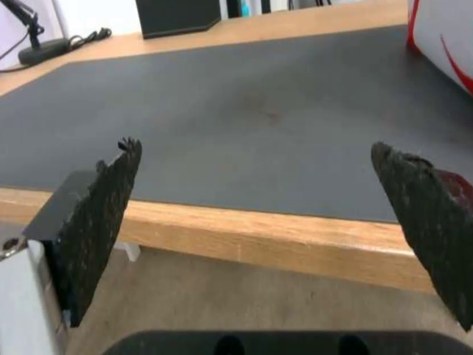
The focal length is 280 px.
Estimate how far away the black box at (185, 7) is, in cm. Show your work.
Actual size ≈ 22.4 cm
Opposite edges: (139, 17), (218, 0)
Size in the image = √((218 − 139)² + (17 − 0)²) = 81 px
Depth = focal length × actual size ÷ size in the image = 280 × 22.4 ÷ 81 = 77.4 cm
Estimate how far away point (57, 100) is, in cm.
51.1
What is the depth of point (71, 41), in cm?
102.9
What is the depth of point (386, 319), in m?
0.910
